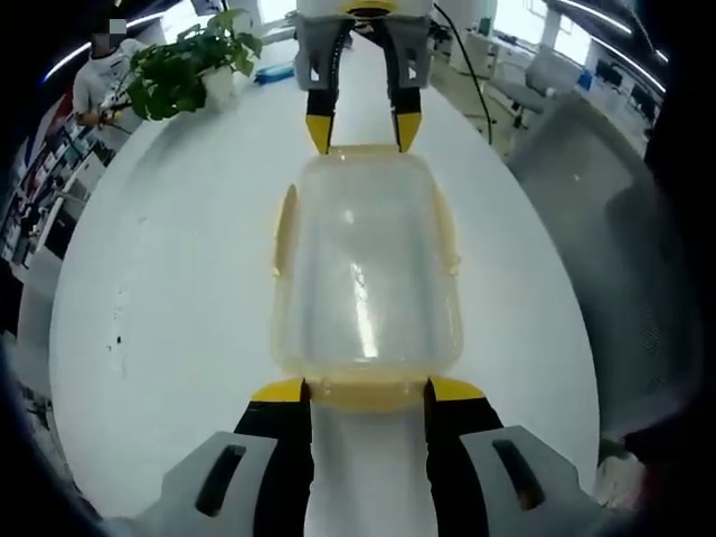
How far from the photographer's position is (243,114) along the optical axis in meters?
0.379

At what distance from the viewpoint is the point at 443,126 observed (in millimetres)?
328

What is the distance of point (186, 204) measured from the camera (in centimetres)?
26.7

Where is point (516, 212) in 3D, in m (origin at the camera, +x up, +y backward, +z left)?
(0.071, -0.249, -0.190)

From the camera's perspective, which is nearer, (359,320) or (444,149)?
(359,320)

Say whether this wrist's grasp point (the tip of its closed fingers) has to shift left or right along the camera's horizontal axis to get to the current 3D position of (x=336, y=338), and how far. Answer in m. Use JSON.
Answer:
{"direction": "left", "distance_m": 0.020}

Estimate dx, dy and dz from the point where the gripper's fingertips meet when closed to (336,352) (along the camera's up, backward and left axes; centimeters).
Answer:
(-1.4, -4.9, 2.0)

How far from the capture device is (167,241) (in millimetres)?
239

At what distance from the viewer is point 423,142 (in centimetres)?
30.4

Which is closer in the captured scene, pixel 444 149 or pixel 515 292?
pixel 515 292

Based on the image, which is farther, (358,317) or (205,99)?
(205,99)

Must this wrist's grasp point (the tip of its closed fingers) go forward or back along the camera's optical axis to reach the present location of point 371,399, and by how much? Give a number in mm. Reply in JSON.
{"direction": "back", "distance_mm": 18}

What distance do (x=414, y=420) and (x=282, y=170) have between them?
31.4 cm

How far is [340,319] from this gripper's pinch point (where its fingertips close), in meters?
0.063

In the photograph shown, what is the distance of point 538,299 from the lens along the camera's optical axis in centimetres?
20.0

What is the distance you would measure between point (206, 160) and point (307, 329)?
0.352 metres

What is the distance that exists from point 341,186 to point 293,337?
0.472 feet

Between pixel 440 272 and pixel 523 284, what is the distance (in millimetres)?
100

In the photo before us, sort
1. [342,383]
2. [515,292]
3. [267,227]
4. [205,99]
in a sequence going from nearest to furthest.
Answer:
1. [342,383]
2. [515,292]
3. [267,227]
4. [205,99]

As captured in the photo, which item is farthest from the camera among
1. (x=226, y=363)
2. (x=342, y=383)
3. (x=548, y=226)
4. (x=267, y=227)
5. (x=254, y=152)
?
(x=254, y=152)

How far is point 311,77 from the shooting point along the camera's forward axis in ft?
0.429

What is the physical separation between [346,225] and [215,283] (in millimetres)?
149

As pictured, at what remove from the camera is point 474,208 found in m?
0.249

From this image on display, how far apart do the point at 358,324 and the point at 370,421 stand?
0.080 meters

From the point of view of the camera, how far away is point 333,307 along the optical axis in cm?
18.7

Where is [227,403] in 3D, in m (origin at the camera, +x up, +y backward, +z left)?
(-0.120, -0.161, 0.123)

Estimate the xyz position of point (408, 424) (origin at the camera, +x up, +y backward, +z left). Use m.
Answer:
(-0.123, -0.156, -0.035)
